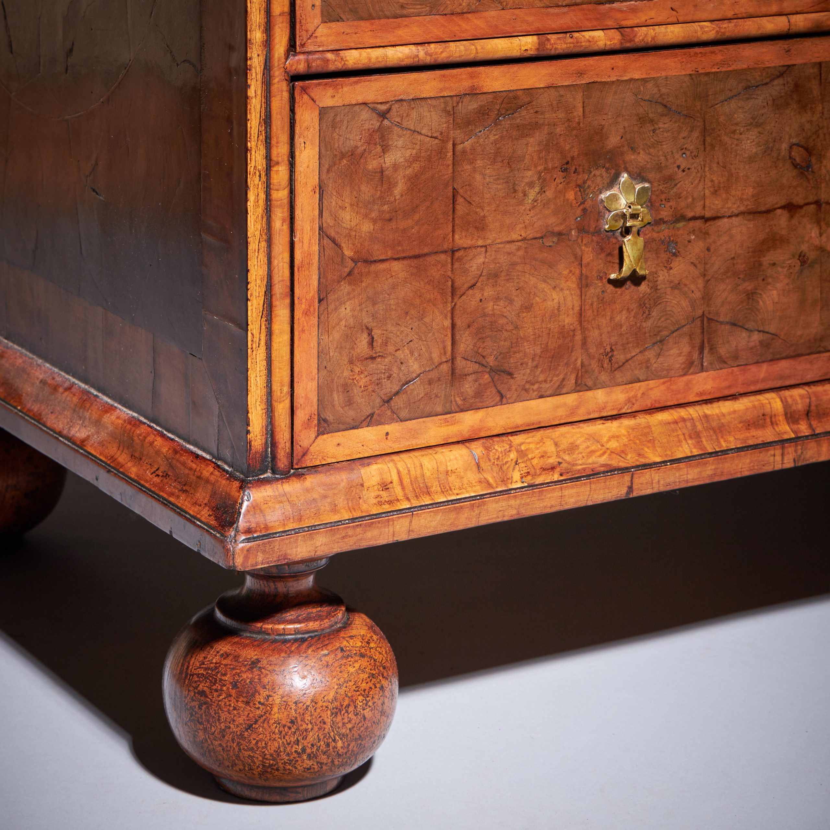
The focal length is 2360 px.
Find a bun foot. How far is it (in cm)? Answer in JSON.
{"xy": [280, 687], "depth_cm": 128.8}
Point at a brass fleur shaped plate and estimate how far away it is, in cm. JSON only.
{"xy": [629, 223], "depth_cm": 132.3}
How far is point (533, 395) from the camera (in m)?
1.329
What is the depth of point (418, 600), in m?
1.604
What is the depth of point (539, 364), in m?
1.326
